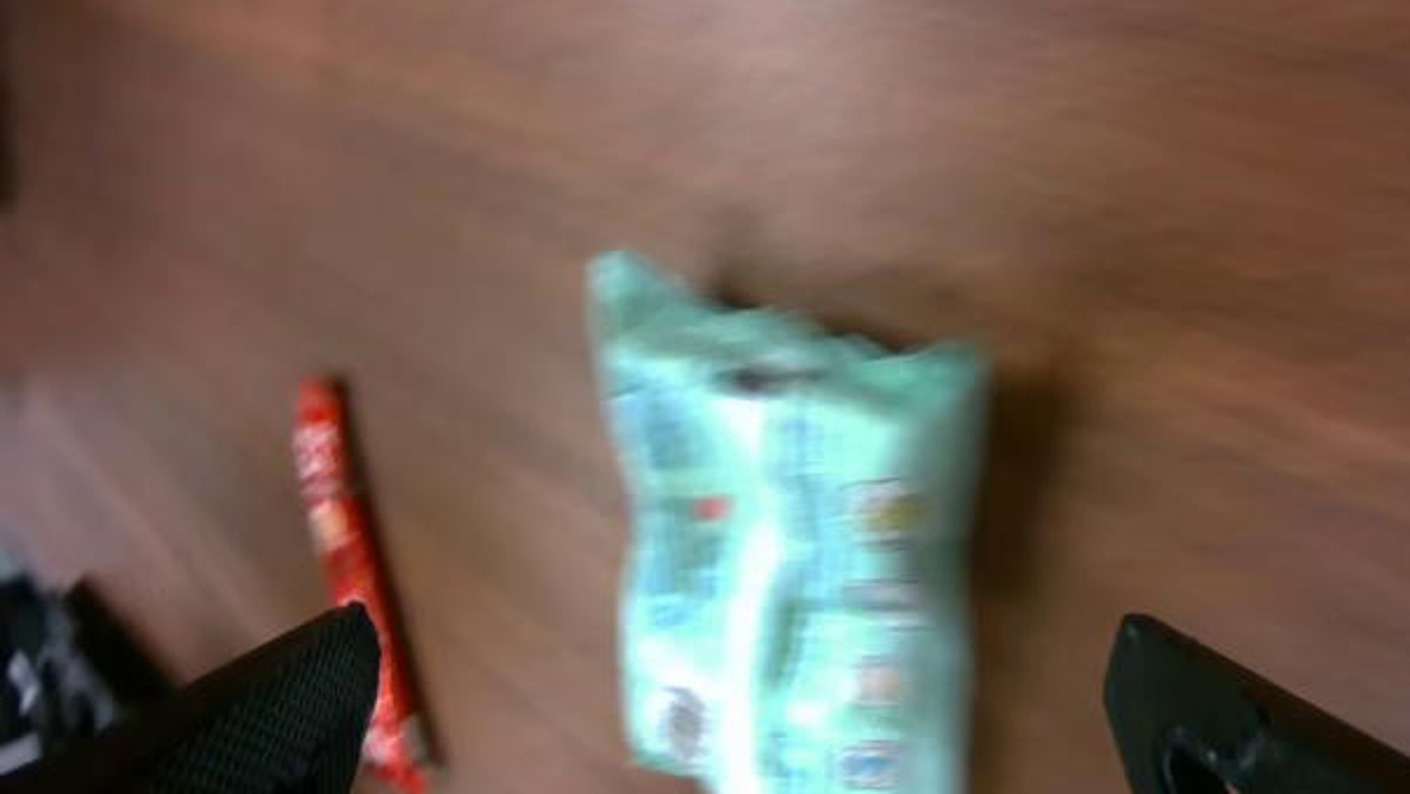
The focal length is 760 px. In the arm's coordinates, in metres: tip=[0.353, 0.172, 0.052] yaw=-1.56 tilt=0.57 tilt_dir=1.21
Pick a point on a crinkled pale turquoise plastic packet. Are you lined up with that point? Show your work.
Crinkled pale turquoise plastic packet: at (799, 434)
Spot straight below the gripper: (860, 536)
Error right in the image ≈ -0.010 m
Error up in the image ≈ 0.016 m
Image right, in the arm's axes = (cos(yaw), sin(yaw)) = (cos(-1.56), sin(-1.56)) = (0.011, -1.000)
Image up, in the arm's axes = (-sin(yaw), cos(yaw)) = (1.000, 0.011)
Move = error right · image right + error up · image up = -0.010 · (0.011, -1.000) + 0.016 · (1.000, 0.011) = (0.016, 0.010) m
Target = tip + move = (0.353, 0.172) + (0.016, 0.010) = (0.369, 0.182) m
Distance to move = √(0.016² + 0.010²) = 0.019 m
Lined up (within 0.02 m)? 0.019 < 0.02, so yes
